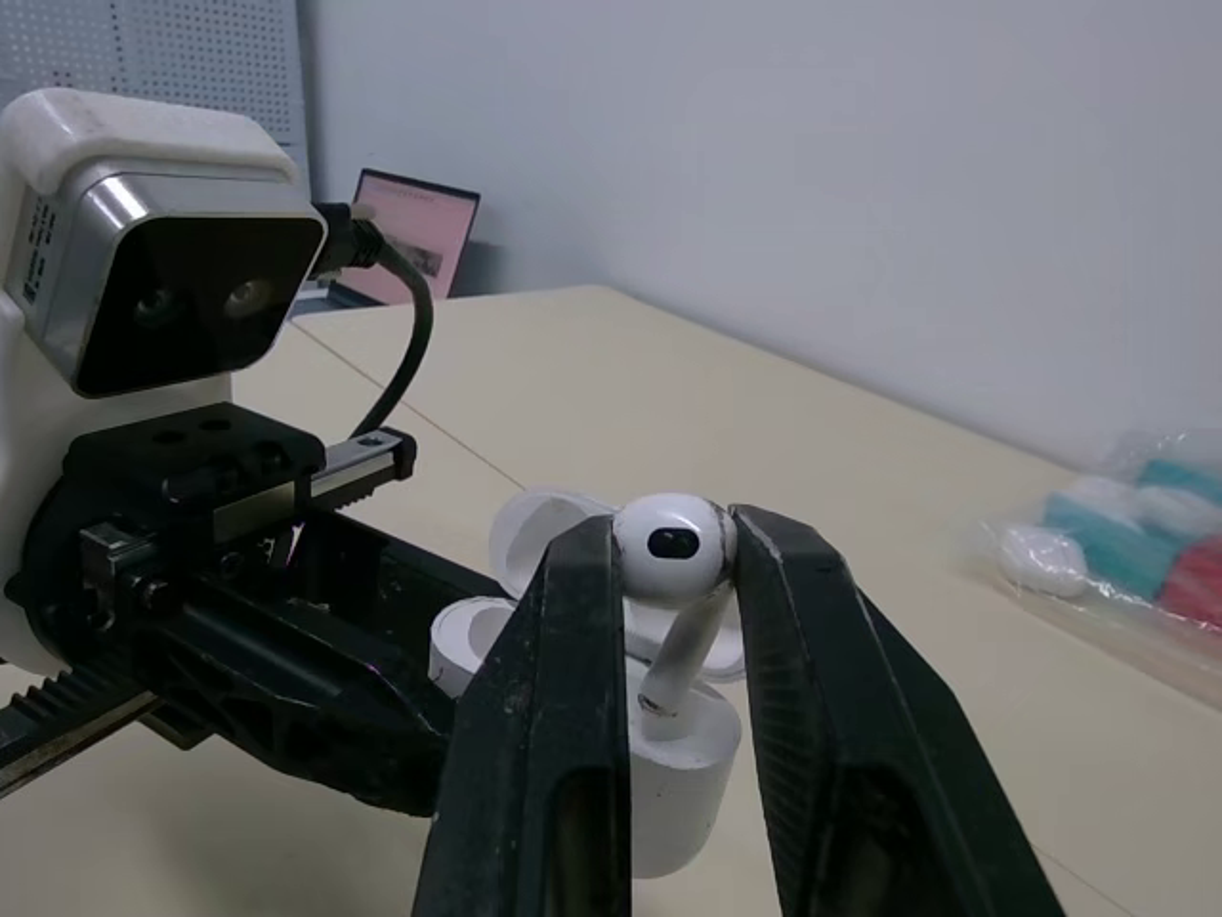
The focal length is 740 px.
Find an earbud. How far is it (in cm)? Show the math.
Pixel: (676, 539)
Edge pixels: (667, 494), (688, 603)
Size in pixels = sqrt((688 - 667)^2 + (603 - 494)^2) = 111 px
Actual size: about 1.4 cm
Depth = focal length * actual size / size in pixels = 740 * 1.4 / 111 = 9.3 cm
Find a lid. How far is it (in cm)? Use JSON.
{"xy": [541, 514], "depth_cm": 14.7}
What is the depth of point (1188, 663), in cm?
37.1
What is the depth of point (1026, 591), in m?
0.412
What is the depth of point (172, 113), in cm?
11.7
